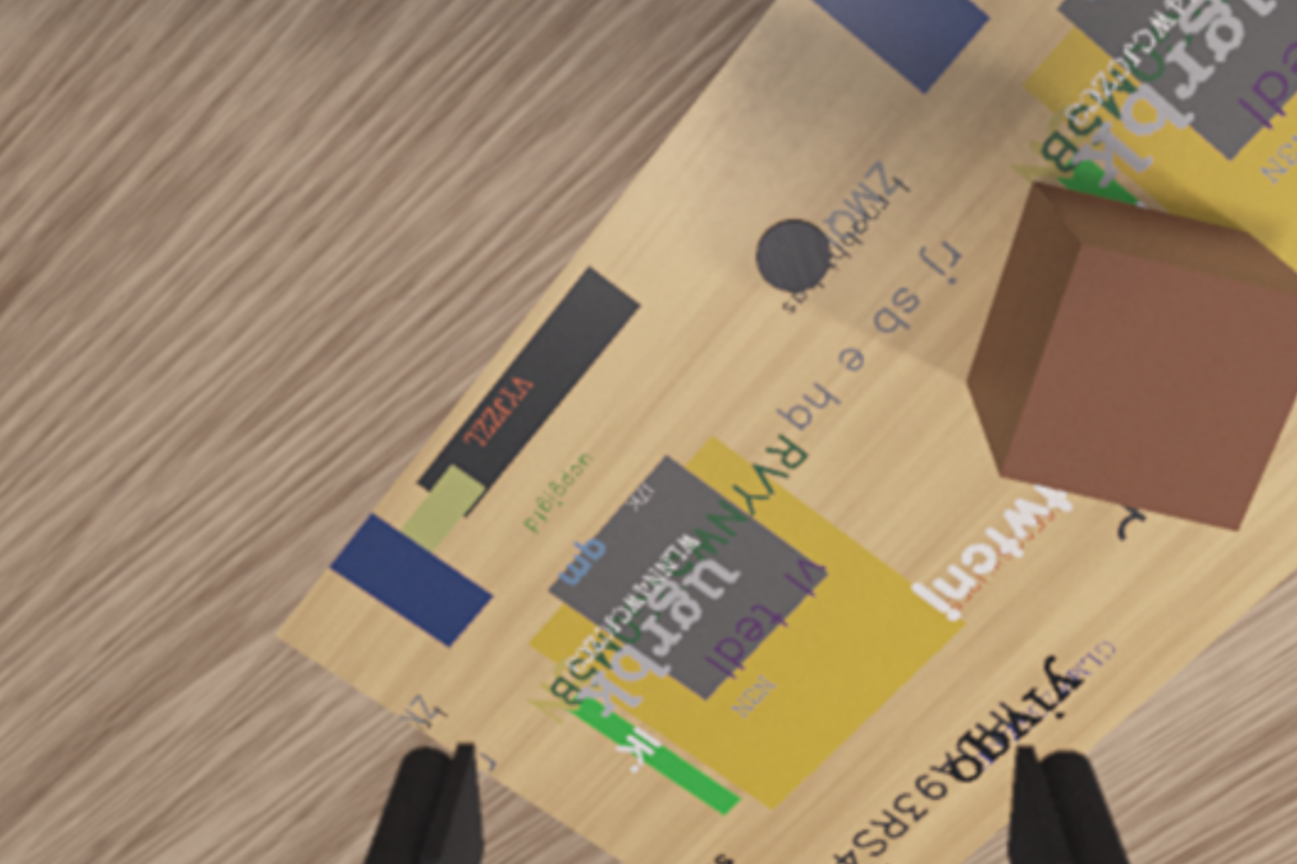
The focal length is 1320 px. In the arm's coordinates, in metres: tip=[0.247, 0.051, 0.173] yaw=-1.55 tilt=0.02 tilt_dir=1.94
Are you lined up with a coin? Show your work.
Coin: at (793, 254)
Spot straight below the gripper: (761, 162)
Offset right in the picture ≈ 0.008 m
Offset up in the picture ≈ -0.024 m
Picture right, in the arm's axes = (cos(yaw), sin(yaw)) = (cos(-1.55), sin(-1.55)) = (0.021, -1.000)
Picture up, in the arm's axes = (-sin(yaw), cos(yaw)) = (1.000, 0.021)
Move = offset right × picture right + offset up × picture up = 0.008 × (0.021, -1.000) + (-0.024) × (1.000, 0.021) = (-0.024, -0.009) m
Target = tip + move = (0.247, 0.051) + (-0.024, -0.009) = (0.223, 0.042) m
Length of the move = √((-0.024)² + (-0.009)²) = 0.026 m
Lined up (within 0.02 m)? 0.026 ≥ 0.02, so no
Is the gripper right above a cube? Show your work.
Cube: at (1143, 358)
Spot straight below the gripper: (761, 162)
Offset right in the picture ≈ 0.087 m
Offset up in the picture ≈ -0.032 m
Picture right, in the arm's axes = (cos(yaw), sin(yaw)) = (cos(-1.55), sin(-1.55)) = (0.021, -1.000)
Picture up, in the arm's axes = (-sin(yaw), cos(yaw)) = (1.000, 0.021)
Move = offset right × picture right + offset up × picture up = 0.087 × (0.021, -1.000) + (-0.032) × (1.000, 0.021) = (-0.030, -0.088) m
Target = tip + move = (0.247, 0.051) + (-0.030, -0.088) = (0.217, -0.037) m
Length of the move = √((-0.030)² + (-0.088)²) = 0.093 m
Lined up (within 0.02 m)? 0.093 ≥ 0.02, so no
